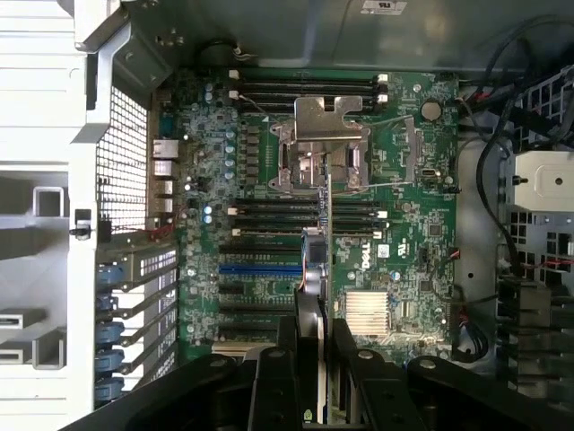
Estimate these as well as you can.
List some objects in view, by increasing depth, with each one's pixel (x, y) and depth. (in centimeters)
1. black cable: [542, 20]; 26.0 cm
2. black cable: [568, 119]; 28.4 cm
3. black cable: [541, 145]; 31.3 cm
4. black cable: [198, 51]; 32.0 cm
5. silver heatsink: [367, 312]; 35.7 cm
6. green motherboard: [240, 254]; 36.0 cm
7. black cable: [463, 83]; 36.2 cm

